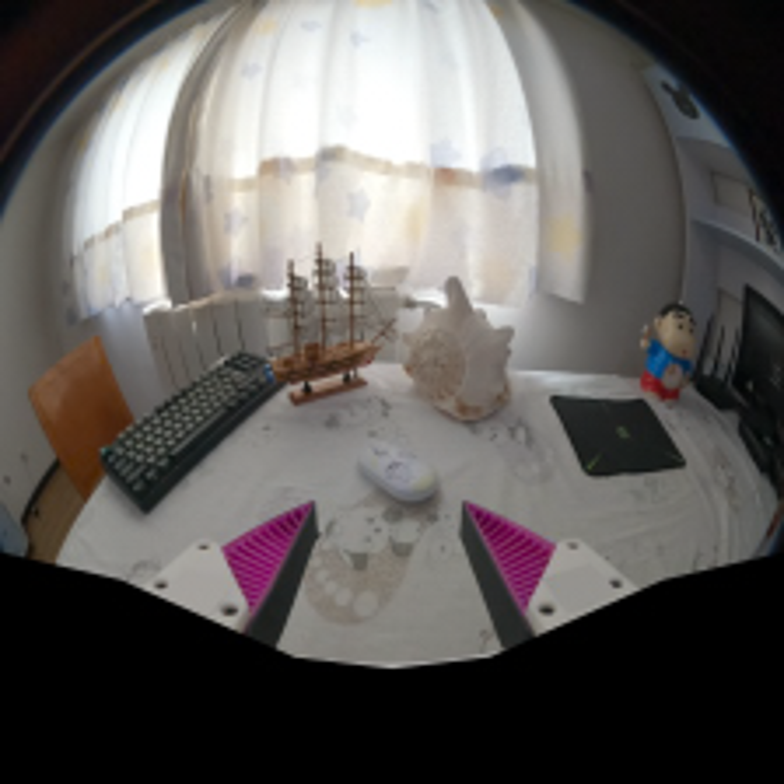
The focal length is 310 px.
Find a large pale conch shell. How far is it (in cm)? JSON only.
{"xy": [460, 362], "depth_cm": 43.3}
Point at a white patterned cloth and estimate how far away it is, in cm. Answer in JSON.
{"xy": [418, 596], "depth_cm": 21.7}
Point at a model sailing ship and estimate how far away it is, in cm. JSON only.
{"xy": [337, 365], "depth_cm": 46.9}
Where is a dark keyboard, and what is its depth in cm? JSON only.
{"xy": [148, 460], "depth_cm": 27.9}
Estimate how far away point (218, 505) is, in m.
0.28
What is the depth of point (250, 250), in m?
0.72
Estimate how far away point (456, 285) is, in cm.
43.6
